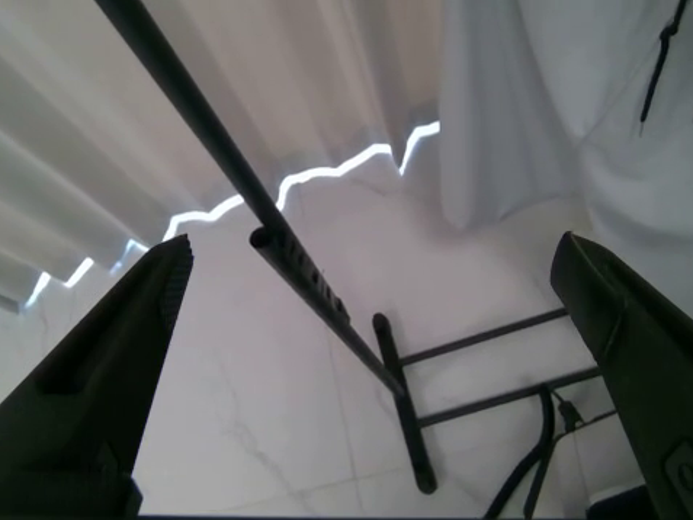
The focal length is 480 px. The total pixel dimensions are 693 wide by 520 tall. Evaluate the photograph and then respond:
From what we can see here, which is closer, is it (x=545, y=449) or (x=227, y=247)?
(x=545, y=449)

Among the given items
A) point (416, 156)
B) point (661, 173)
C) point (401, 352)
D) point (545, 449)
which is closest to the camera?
point (661, 173)

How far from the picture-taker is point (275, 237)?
1.534ft

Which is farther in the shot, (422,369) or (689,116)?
(422,369)

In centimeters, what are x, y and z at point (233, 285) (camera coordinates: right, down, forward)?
(-32.1, 7.2, 133.5)

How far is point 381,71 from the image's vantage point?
1175 millimetres

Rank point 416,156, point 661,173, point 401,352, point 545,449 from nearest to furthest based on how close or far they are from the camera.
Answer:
point 661,173
point 545,449
point 401,352
point 416,156

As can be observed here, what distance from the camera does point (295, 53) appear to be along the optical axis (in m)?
1.096

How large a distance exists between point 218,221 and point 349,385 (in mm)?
659

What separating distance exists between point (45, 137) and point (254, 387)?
0.778m

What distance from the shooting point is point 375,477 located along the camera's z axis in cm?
102.3

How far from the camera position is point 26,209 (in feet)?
3.991

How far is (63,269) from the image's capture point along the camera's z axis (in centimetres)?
147.0

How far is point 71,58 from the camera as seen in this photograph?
96.1 centimetres

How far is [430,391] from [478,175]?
1.795 ft

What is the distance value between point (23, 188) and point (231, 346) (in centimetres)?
66.4

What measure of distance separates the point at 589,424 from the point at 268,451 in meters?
0.699

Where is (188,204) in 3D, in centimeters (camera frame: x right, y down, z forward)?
(-48.4, -17.0, 143.4)

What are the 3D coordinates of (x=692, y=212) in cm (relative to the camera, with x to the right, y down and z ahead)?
(35.9, -4.9, 49.9)

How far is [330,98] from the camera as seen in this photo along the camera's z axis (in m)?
1.231

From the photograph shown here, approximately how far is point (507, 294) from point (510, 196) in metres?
0.420

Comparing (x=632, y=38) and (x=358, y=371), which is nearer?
(x=632, y=38)

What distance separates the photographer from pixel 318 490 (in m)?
1.038
